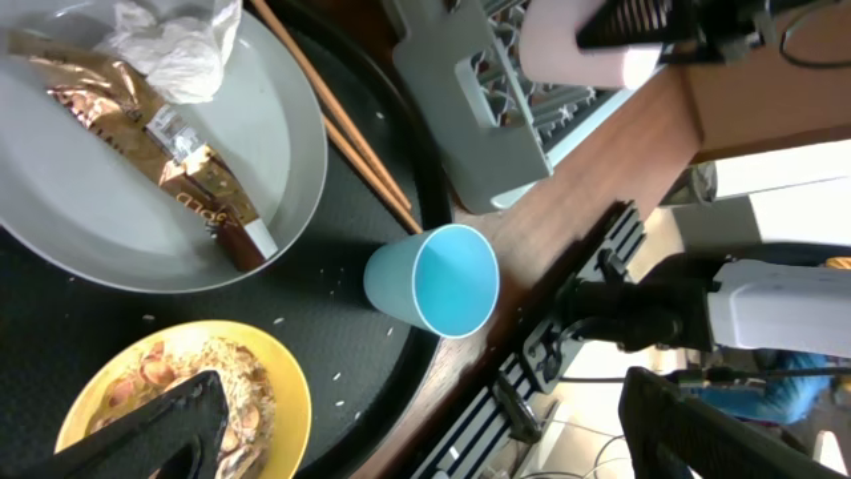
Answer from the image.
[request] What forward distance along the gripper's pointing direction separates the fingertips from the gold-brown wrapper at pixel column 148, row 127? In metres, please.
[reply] 0.18m forward.
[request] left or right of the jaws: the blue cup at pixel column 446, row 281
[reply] For the blue cup at pixel column 446, row 281, it's right.
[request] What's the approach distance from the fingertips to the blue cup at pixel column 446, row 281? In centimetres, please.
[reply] Around 22cm forward.
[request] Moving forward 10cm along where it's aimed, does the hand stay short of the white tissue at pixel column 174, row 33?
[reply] yes
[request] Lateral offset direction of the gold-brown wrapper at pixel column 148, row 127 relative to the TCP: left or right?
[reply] Left, I think.
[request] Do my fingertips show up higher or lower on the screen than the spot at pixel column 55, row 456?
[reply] The fingertips are higher in the picture.
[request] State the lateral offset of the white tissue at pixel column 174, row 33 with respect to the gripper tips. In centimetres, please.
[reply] Roughly 14cm to the left for the white tissue at pixel column 174, row 33.
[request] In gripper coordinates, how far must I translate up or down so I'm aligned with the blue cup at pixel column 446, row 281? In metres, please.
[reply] The up/down move of the end effector in its own frame that lines it up with the blue cup at pixel column 446, row 281 is 0.11m down.
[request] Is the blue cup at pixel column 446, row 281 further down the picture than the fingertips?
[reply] No.
